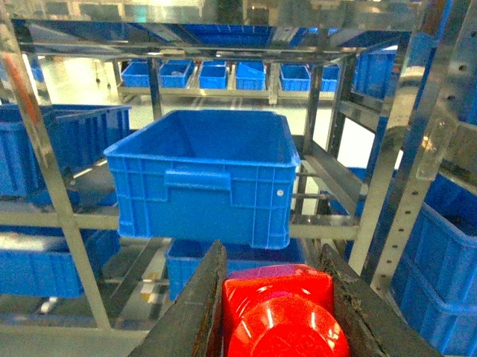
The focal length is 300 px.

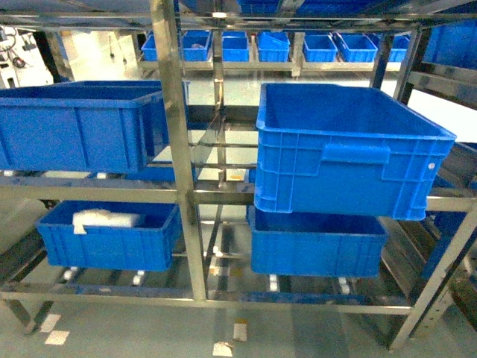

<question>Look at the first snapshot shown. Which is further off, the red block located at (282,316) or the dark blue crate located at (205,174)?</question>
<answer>the dark blue crate</answer>
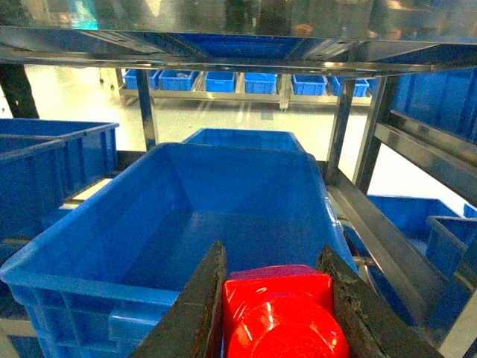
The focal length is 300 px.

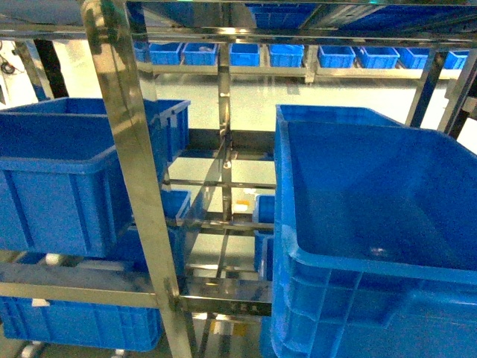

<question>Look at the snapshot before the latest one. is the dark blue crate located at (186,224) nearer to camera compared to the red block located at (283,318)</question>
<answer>no</answer>
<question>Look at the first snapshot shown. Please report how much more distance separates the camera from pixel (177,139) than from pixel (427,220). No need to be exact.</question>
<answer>about 13 centimeters</answer>
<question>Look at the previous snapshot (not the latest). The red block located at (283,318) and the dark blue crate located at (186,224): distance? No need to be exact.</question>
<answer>about 59 centimeters</answer>
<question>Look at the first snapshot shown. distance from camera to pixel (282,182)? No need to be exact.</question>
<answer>about 48 centimeters</answer>
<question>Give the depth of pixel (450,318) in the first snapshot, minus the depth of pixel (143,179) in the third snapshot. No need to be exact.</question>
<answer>15 centimeters</answer>
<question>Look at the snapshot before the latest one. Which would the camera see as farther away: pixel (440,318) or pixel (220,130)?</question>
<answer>pixel (220,130)</answer>
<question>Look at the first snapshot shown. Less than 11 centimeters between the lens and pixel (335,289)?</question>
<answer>yes</answer>
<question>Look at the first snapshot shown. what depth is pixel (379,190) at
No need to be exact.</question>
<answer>about 59 centimeters</answer>
